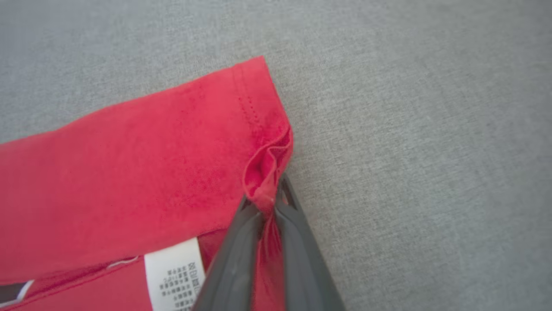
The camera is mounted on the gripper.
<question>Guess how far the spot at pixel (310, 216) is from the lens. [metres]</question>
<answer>0.105 metres</answer>
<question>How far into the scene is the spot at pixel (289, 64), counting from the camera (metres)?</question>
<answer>0.128 metres</answer>
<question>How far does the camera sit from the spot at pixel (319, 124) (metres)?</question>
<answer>0.117 metres</answer>
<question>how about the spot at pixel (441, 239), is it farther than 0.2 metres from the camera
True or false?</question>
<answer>False</answer>
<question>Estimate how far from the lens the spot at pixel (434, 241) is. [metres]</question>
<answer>0.100 metres</answer>
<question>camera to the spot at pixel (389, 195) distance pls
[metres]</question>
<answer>0.106 metres</answer>
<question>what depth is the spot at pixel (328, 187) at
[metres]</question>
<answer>0.108 metres</answer>
